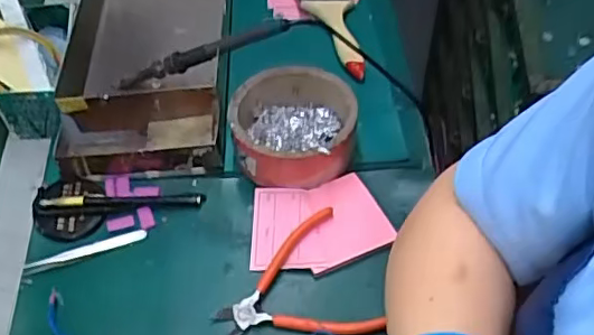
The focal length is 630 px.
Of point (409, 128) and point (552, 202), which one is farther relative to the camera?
point (409, 128)

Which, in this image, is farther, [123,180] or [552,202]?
[123,180]

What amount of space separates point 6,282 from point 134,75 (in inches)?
9.86

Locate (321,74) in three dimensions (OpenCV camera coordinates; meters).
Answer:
(0.024, -0.092, 0.644)

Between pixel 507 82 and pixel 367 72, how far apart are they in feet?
1.351

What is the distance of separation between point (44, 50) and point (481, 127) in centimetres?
77.7

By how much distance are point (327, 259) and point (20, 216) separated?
0.949 ft

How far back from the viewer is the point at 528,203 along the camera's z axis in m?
0.300

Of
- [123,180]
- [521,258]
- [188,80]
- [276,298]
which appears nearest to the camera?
[521,258]

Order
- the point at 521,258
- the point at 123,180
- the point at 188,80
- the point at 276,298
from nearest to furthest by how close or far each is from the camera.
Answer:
1. the point at 521,258
2. the point at 276,298
3. the point at 123,180
4. the point at 188,80

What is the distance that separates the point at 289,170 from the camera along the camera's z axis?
58.5 cm

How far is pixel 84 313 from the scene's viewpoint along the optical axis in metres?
0.530

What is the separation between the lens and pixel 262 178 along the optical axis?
23.75 inches

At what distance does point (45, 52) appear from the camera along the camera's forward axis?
0.666 m

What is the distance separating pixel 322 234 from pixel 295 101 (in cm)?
16.6

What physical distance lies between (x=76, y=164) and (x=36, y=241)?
0.268 feet

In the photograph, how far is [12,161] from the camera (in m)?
0.646

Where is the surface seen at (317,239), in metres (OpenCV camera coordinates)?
(0.018, 0.065, 0.565)

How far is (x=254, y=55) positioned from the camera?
2.213ft

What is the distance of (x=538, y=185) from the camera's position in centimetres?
29.7

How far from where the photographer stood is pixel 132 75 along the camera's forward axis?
677mm

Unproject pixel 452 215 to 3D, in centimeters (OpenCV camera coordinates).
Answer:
(8.5, 2.7, 35.0)

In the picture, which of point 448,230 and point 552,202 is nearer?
point 552,202
